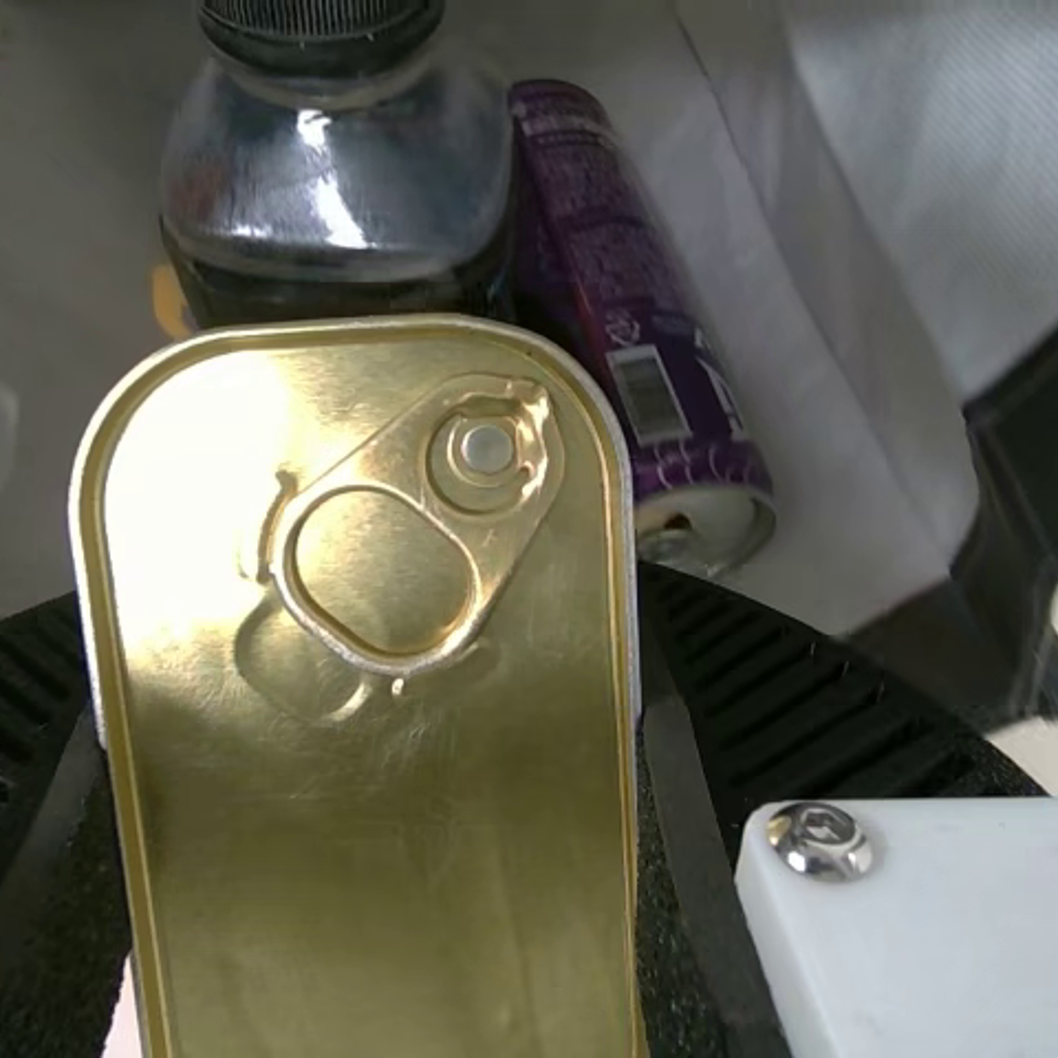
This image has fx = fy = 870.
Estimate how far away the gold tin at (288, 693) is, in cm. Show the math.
True size ~ 5.3 cm
Edge pixels: (98, 699), (634, 684)
Apparent size = sqrt((634 - 98)**2 + (699 - 684)**2) = 536 px
Depth = focal length * true size / apparent size = 870 * 5.3 / 536 = 8.6 cm
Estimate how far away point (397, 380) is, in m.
0.084
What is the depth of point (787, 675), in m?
0.089
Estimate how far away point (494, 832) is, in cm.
8.7
